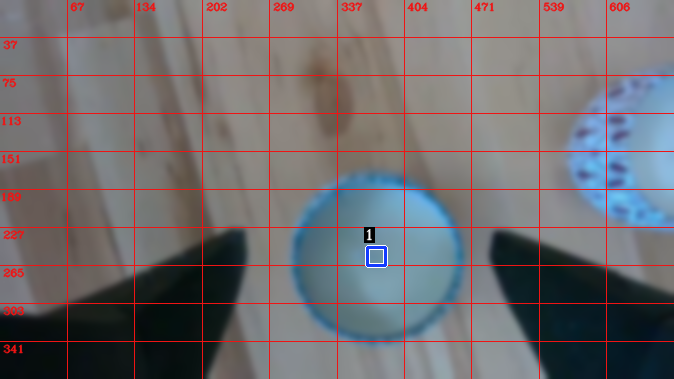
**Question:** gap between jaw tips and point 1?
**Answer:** 0.7 inches.

